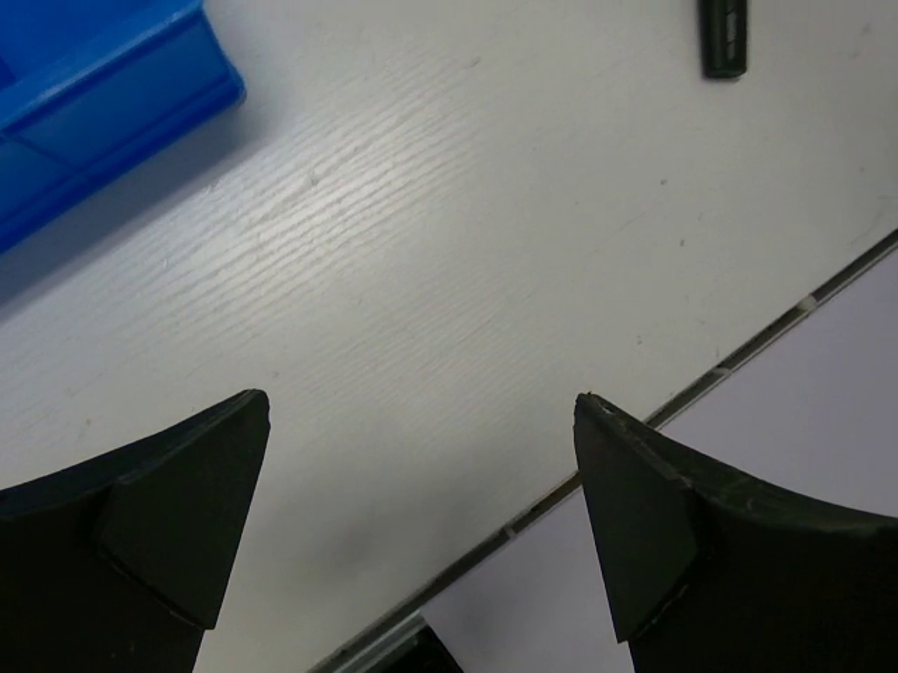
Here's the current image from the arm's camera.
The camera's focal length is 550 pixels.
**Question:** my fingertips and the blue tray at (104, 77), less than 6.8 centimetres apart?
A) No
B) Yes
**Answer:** A

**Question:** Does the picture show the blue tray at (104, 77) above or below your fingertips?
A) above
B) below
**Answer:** A

